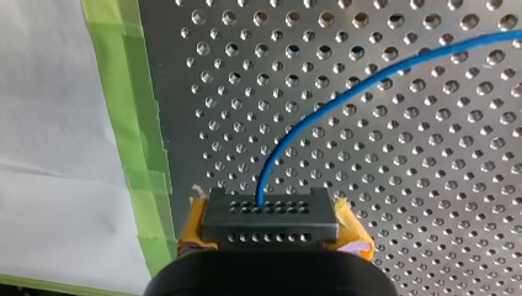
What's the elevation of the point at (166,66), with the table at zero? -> roughly 0.0 cm
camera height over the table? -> roughly 23.1 cm
